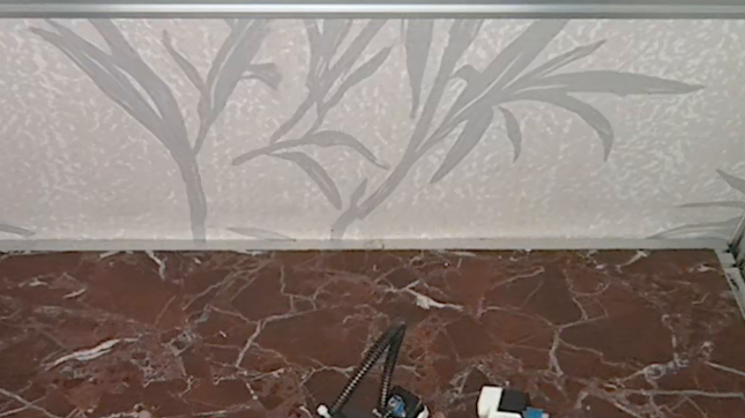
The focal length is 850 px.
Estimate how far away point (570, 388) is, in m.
1.086
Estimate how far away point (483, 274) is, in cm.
121.8
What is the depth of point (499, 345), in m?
1.129
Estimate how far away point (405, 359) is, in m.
1.114
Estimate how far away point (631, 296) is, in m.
1.190
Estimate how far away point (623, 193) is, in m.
1.225
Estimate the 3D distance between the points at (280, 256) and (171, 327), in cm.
19.6
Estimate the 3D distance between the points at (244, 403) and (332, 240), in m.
0.332
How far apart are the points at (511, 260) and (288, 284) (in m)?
0.324
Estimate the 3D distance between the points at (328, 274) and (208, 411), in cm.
27.8
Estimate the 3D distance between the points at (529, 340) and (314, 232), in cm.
35.1
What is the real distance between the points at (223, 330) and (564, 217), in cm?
53.2
